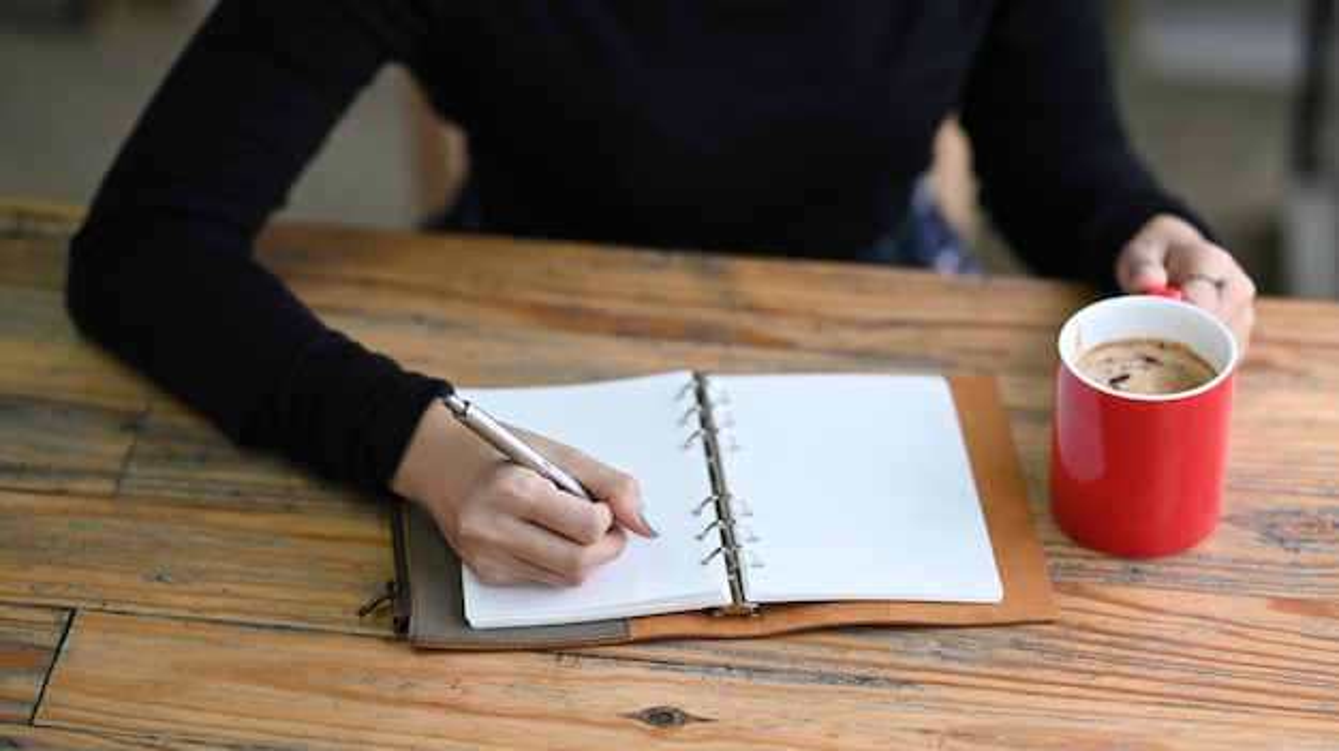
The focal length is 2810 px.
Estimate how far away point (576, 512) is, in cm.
141.4
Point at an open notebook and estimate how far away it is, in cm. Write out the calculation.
Location: (751, 512)
Opposite edges: (398, 538), (1021, 486)
Size in the image = sqrt((1021 - 398)^2 + (538 - 486)^2) = 625 px
Actual size: about 33.0 cm
Depth = focal length * actual size / size in the image = 2810 * 33.0 / 625 = 148.4 cm
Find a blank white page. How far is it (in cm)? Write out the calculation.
Location: (856, 488)
Opposite edges: (711, 381), (1002, 587)
Size in the image = sqrt((1002 - 711)^2 + (587 - 381)^2) = 357 px
Actual size: about 18.9 cm
Depth = focal length * actual size / size in the image = 2810 * 18.9 / 357 = 148.8 cm
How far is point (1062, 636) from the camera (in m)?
1.42
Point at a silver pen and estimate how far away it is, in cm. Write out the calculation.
Location: (512, 443)
Opposite edges: (443, 396), (593, 499)
Size in the image = sqrt((593 - 443)^2 + (499 - 396)^2) = 182 px
Actual size: about 9.3 cm
Depth = focal length * actual size / size in the image = 2810 * 9.3 / 182 = 143.6 cm
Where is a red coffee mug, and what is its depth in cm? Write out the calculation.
Location: (1141, 435)
Opposite edges: (1130, 555), (1153, 298)
Size in the image = sqrt((1153 - 1130)^2 + (555 - 298)^2) = 258 px
Actual size: about 13.1 cm
Depth = focal length * actual size / size in the image = 2810 * 13.1 / 258 = 142.7 cm
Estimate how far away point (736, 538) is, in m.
1.45
